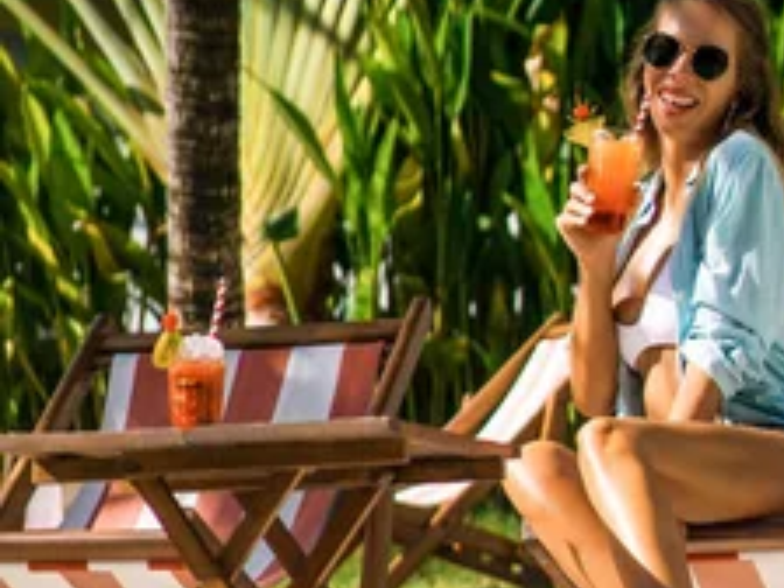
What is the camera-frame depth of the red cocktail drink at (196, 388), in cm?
558.6
